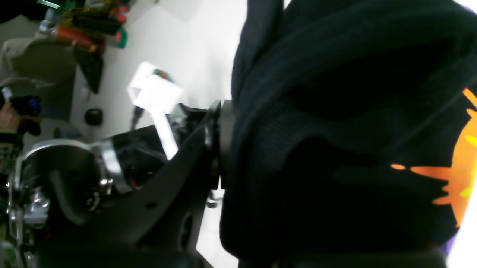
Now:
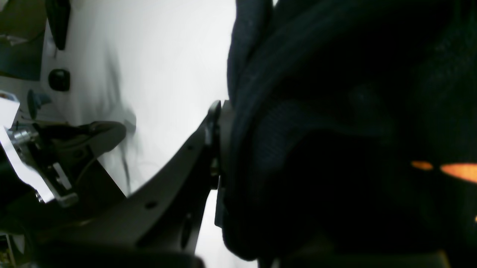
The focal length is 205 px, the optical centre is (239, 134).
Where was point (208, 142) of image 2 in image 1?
on the gripper
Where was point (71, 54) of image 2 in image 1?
[104, 97]
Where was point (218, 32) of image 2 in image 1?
[217, 80]
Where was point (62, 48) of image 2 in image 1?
[96, 92]
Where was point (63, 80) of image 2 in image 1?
[97, 117]
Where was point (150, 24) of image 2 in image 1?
[171, 75]
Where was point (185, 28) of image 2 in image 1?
[195, 78]
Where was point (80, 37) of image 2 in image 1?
[113, 84]
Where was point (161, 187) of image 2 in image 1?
on the gripper
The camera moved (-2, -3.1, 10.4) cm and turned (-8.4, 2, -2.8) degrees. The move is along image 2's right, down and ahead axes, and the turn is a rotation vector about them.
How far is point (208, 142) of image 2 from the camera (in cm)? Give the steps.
In image 1: it moves with the camera, so can't triangulate
Depth by eye ≈ 9.1 cm
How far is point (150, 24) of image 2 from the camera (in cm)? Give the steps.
In image 1: (171, 75)
Lens distortion: small
Without the rotation = (171, 75) rotated by (8.4, -2, 2.8) degrees = (163, 36)
Parallax in x = 163 - 150 = 13 px
Pixels from centre = 163 - 239 = -76 px
Depth = (focal length · move right - pixels from centre · move ahead) / parallax = (205 · (-2) - (-76) · 10.4) / 13 = (-410 - (-790.4)) / 13 = 380.4 / 13 = 29.3 cm
